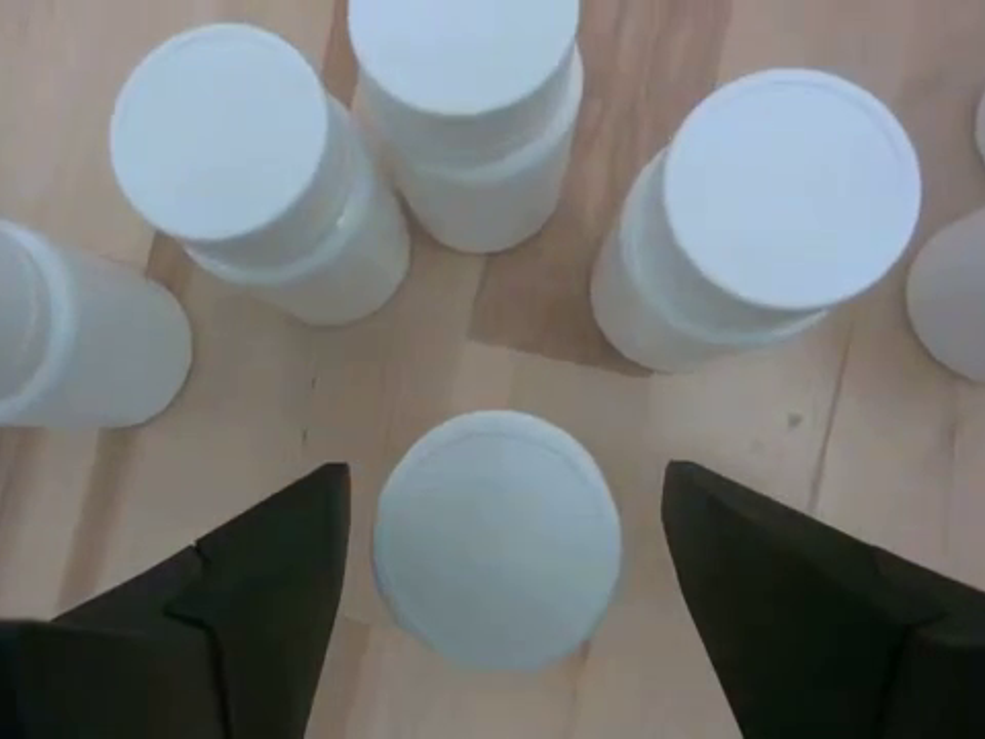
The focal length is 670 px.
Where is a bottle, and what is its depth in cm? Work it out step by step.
Location: (241, 161)
Opposite edges: (184, 246), (347, 114)
Span in the image = sqrt((347 - 184)**2 + (246 - 114)**2) = 210 px
Real span ~ 3.4 cm
Depth = focal length * real span / span in the image = 670 * 3.4 / 210 = 10.8 cm
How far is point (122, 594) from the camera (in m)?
0.06
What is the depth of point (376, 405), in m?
0.17
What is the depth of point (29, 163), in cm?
18.3
